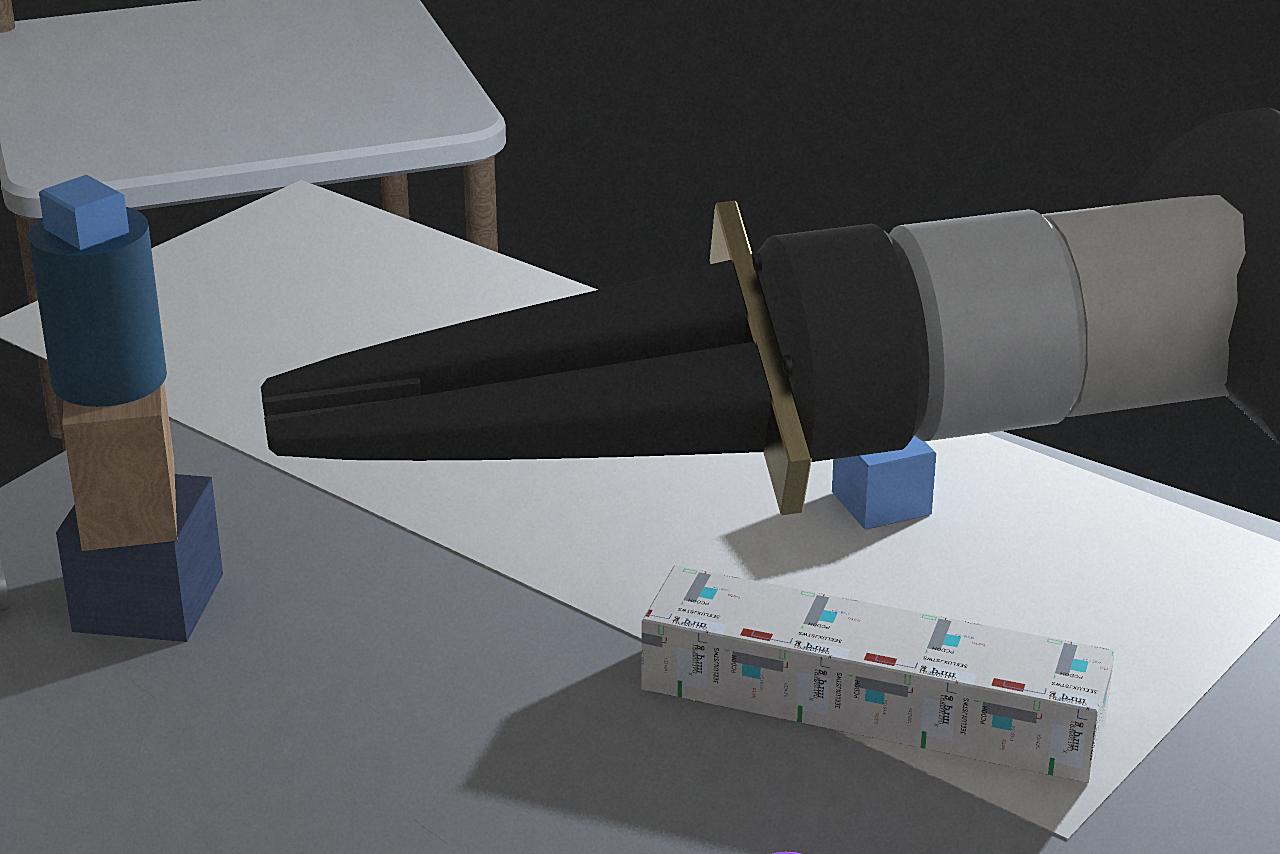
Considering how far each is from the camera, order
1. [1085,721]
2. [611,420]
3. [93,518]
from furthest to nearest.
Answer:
[93,518] > [1085,721] > [611,420]

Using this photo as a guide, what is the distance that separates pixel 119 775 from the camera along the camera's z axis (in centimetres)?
93.8

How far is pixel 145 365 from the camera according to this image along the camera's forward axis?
96.5cm

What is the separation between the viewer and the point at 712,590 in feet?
3.23

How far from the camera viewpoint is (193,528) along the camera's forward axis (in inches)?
39.93

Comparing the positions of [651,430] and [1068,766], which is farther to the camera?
[1068,766]

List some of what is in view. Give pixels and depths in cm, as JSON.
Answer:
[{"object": "box", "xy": [878, 671], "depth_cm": 93.7}]

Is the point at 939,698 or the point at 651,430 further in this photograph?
the point at 939,698

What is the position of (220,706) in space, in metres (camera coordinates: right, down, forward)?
(-0.180, 0.120, 0.977)

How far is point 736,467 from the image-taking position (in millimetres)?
1141

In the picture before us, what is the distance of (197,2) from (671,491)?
1325mm

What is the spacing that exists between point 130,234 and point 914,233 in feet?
1.51

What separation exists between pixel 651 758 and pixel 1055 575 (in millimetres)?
231

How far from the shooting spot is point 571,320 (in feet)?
1.90

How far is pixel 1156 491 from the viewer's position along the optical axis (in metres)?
1.12

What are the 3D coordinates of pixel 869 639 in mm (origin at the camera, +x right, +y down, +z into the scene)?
(96, 89, 953)

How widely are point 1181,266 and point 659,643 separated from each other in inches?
17.06

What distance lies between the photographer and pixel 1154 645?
1.01 m
